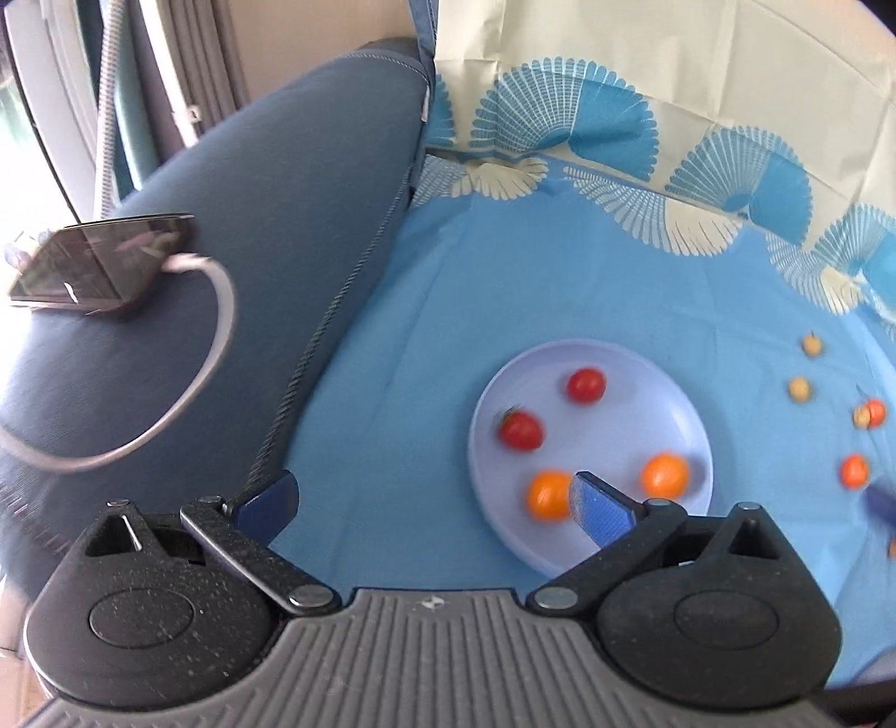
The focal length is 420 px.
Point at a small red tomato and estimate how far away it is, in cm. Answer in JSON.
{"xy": [586, 385], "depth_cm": 31.3}
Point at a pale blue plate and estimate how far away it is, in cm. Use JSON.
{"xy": [642, 418], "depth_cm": 31.6}
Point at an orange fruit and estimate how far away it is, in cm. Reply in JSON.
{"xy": [664, 476], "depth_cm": 26.7}
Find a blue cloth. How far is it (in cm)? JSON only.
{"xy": [483, 279], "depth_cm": 40.2}
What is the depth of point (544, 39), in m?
0.385
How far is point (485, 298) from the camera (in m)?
0.387
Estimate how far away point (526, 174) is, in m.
0.506
